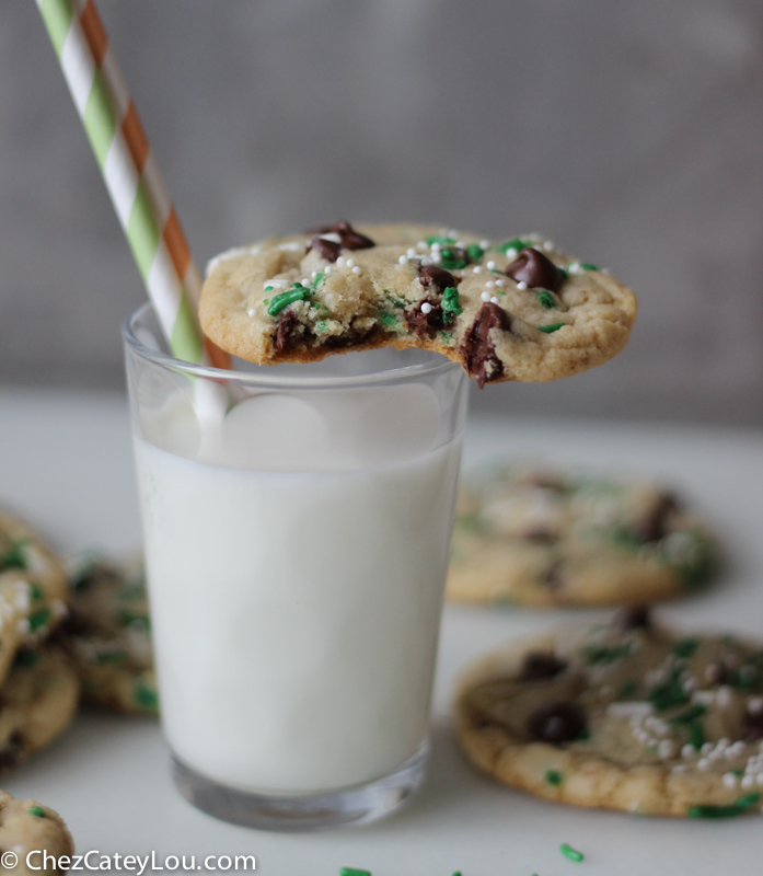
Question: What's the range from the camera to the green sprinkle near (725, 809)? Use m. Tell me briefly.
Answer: Somewhere near 0.273 metres.

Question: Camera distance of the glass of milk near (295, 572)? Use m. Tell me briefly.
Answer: The camera is 0.255 metres from the glass of milk near (295, 572).

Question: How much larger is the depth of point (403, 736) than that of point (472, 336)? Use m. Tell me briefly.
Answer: Close to 0.043 metres.

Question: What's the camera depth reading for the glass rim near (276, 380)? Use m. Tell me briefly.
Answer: 0.242 metres.

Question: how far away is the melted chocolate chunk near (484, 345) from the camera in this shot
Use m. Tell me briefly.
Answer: 0.233 metres.

